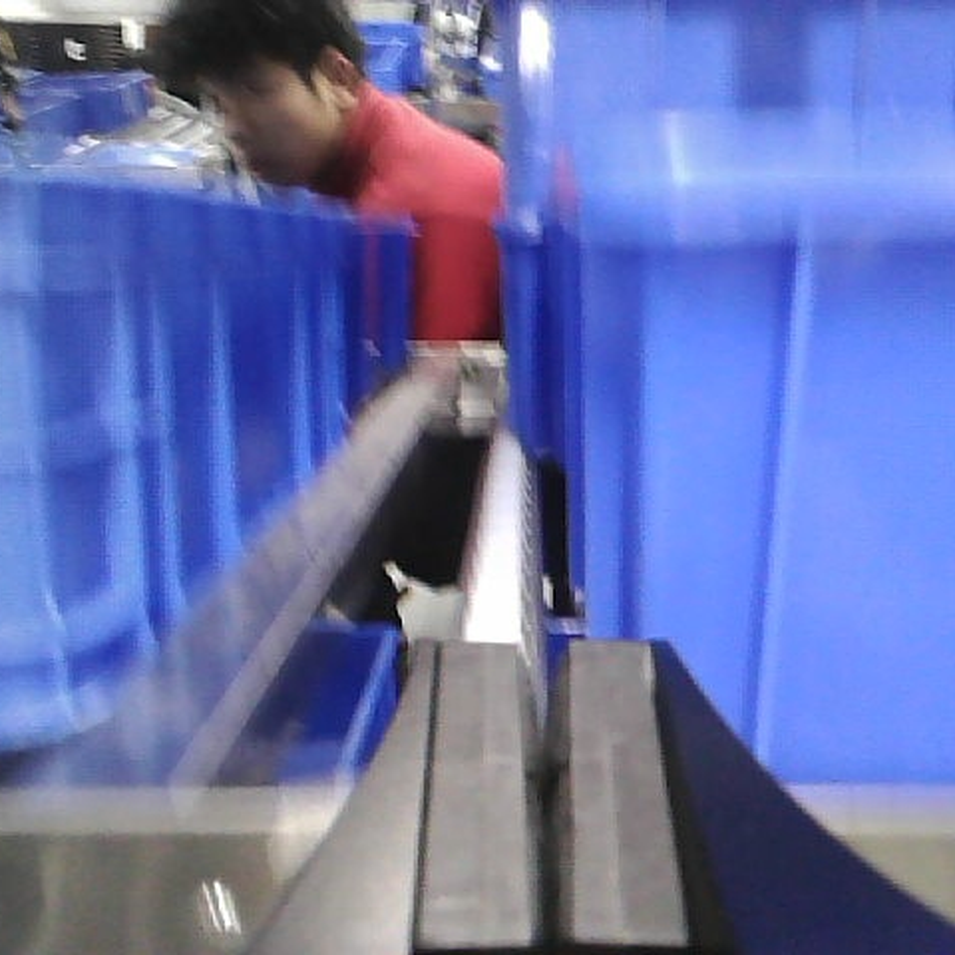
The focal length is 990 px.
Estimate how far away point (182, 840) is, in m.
0.239
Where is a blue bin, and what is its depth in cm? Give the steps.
Pixel: (28, 627)
Opposite edges: (27, 182), (27, 745)
Apparent span = 745 - 182 = 563 px
Real span ≈ 15.1 cm
Distance from the camera = focal length × real span / apparent span = 990 × 15.1 / 563 = 26.6 cm
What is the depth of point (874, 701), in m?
0.256
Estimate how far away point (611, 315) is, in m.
0.242
